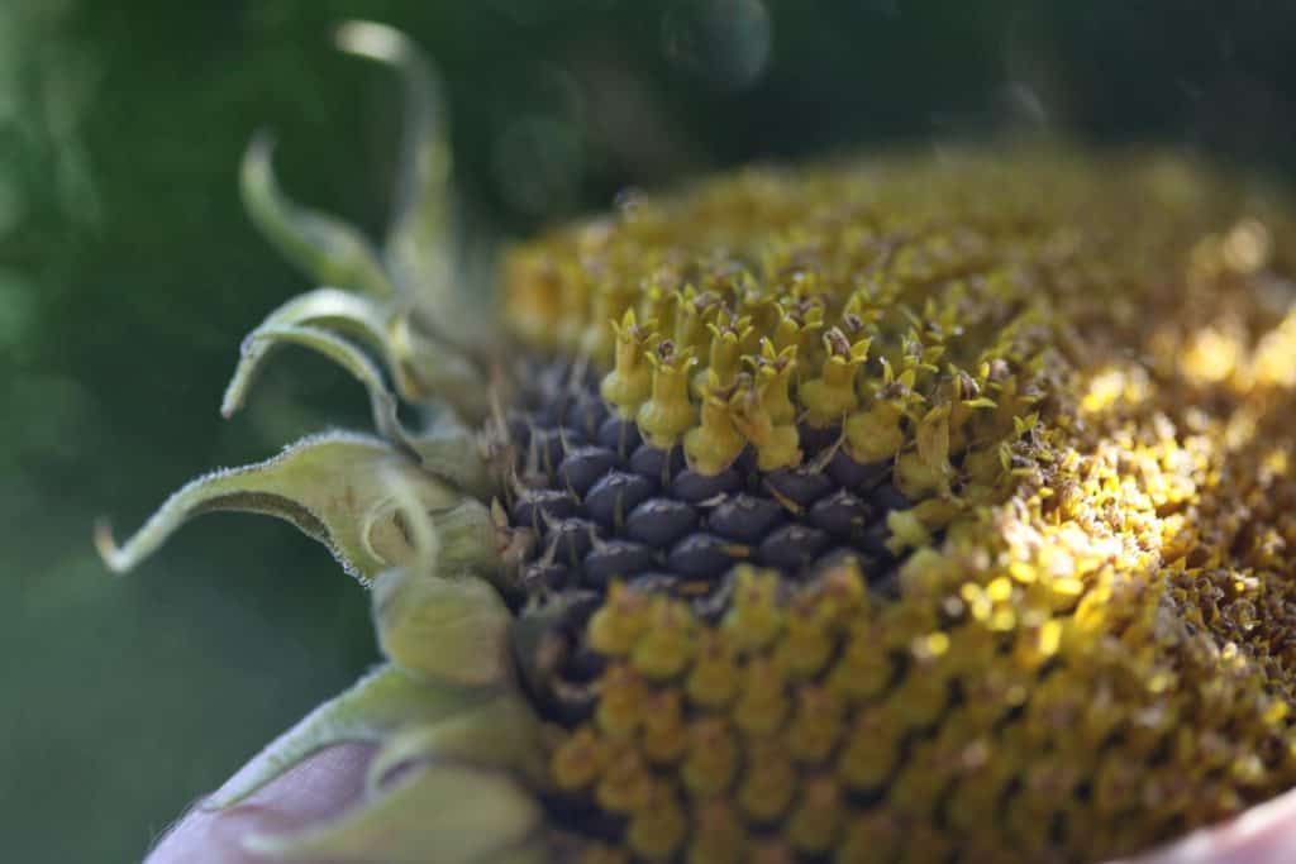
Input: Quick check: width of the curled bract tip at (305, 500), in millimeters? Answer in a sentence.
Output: The true width of the curled bract tip at (305, 500) is 11 mm.
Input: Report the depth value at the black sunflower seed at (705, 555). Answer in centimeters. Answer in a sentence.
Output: The black sunflower seed at (705, 555) is at a depth of 15.1 cm.
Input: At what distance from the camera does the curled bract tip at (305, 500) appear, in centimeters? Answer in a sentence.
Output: The range from the camera to the curled bract tip at (305, 500) is 15.8 cm.
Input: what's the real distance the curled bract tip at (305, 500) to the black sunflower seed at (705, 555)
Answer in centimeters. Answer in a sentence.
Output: Measured in 3D, the distance from the curled bract tip at (305, 500) to the black sunflower seed at (705, 555) is 3.1 cm.
